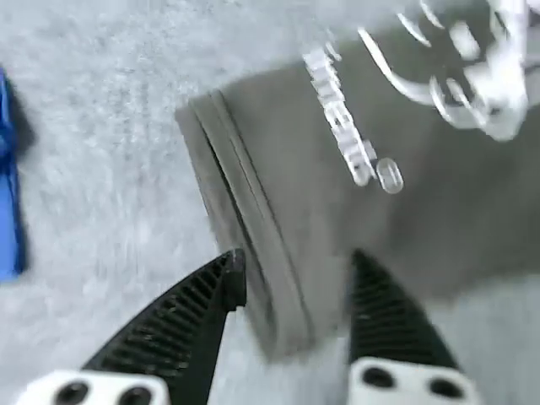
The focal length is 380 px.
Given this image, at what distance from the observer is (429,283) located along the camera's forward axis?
0.21 m

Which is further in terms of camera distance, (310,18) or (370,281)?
(310,18)

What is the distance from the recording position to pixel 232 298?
0.12 meters

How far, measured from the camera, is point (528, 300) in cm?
21.0

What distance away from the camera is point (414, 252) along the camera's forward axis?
214 mm

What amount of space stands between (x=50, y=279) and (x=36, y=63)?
0.421 feet

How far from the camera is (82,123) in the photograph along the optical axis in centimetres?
22.7

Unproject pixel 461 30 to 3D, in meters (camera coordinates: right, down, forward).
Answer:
(0.110, -0.092, 0.211)

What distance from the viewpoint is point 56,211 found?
0.750 feet

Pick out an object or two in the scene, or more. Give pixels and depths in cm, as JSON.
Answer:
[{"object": "cloth", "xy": [405, 212], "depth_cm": 21.3}]

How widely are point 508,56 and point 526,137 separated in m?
0.04

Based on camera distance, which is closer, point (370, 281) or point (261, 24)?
point (370, 281)

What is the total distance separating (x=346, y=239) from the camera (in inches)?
8.53

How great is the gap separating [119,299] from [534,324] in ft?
0.77

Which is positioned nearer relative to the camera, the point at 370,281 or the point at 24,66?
the point at 370,281

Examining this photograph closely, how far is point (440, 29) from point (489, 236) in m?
0.12

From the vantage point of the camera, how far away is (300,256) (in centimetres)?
21.9

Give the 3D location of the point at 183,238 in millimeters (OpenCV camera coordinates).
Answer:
(-44, 23, 223)
